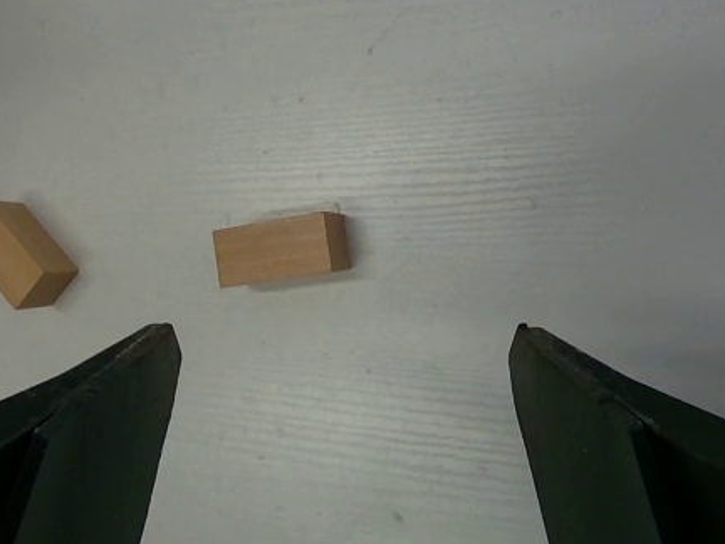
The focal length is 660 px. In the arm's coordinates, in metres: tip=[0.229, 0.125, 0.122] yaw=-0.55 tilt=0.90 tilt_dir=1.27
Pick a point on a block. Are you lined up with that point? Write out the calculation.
Block: pixel (4, 237)
Spot straight below the gripper: (438, 301)
Offset right in the picture: about -0.198 m
Offset up in the picture: about 0.028 m
Picture right, in the arm's axes = (cos(yaw), sin(yaw)) = (cos(-0.55), sin(-0.55)) = (0.853, -0.523)
Picture up, in the arm's axes = (-sin(yaw), cos(yaw)) = (0.523, 0.853)
Move = offset right * picture right + offset up * picture up = -0.198 * (0.853, -0.523) + 0.028 * (0.523, 0.853) = (-0.154, 0.127) m
New position = tip + move = (0.229, 0.125) + (-0.154, 0.127) = (0.075, 0.252) m
Distance to move = sqrt((-0.154)^2 + 0.127^2) = 0.200 m
Lined up (within 0.02 m)? 0.200 >= 0.02, so no
